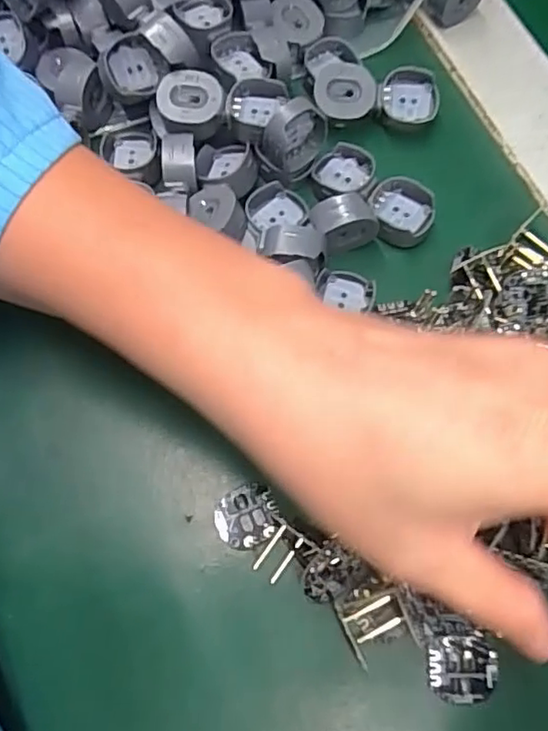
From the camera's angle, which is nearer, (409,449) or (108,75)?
(409,449)

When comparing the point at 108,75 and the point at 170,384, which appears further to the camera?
the point at 108,75

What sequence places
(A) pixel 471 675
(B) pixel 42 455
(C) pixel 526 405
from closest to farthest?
(C) pixel 526 405, (A) pixel 471 675, (B) pixel 42 455

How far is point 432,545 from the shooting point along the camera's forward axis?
0.15m

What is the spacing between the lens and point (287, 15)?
0.964 feet

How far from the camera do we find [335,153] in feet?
0.89

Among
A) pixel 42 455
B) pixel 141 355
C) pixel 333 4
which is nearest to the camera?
pixel 141 355

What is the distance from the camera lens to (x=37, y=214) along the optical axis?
0.18 m

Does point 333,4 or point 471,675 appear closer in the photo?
point 471,675

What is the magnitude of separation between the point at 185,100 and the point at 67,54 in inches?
2.68

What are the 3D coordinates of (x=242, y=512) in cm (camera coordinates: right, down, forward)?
(-1.2, 5.5, 22.9)

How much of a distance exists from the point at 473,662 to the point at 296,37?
0.911 ft

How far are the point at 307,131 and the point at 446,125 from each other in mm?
77

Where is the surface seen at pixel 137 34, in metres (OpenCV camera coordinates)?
(-0.059, -0.142, 0.261)

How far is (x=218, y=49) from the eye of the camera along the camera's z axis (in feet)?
0.91

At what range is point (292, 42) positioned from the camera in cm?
28.9

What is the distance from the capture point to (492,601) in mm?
164

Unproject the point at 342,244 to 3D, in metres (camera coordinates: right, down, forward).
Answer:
(0.029, -0.052, 0.260)

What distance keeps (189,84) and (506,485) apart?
213 millimetres

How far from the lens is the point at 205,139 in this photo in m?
0.27

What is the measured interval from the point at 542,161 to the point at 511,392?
0.19 m

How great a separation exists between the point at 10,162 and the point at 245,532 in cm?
14.9

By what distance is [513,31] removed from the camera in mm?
309
